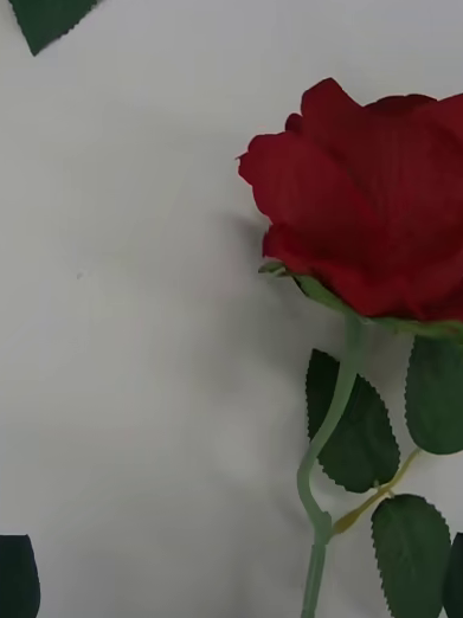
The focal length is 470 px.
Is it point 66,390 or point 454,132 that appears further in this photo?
point 66,390

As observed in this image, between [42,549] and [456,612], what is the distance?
15.1cm

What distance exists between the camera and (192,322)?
0.18 meters

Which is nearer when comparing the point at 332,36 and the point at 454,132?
the point at 454,132

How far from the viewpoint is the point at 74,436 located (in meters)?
0.18

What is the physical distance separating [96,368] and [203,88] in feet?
0.38

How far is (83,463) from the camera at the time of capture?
0.18 m

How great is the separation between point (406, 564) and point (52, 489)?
0.439ft

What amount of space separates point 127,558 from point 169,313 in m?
0.10

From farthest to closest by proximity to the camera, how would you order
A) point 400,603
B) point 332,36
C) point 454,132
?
point 332,36, point 400,603, point 454,132

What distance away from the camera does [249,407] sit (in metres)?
0.19

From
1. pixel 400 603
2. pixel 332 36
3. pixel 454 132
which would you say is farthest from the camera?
pixel 332 36

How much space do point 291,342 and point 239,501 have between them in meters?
0.07

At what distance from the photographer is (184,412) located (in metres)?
0.18

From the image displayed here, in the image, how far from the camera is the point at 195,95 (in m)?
0.18

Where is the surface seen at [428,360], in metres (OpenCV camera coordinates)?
(0.073, 0.019, 0.170)

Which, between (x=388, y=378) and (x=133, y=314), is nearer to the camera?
(x=133, y=314)

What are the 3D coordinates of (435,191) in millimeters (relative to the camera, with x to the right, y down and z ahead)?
(51, -29, 114)

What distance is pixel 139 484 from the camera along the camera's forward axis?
7.18 inches

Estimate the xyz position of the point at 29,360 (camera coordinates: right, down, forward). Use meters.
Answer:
(-0.075, 0.019, 0.173)

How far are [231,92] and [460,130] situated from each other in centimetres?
9.5

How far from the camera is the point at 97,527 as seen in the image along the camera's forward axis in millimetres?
180

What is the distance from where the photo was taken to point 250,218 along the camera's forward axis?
0.18m
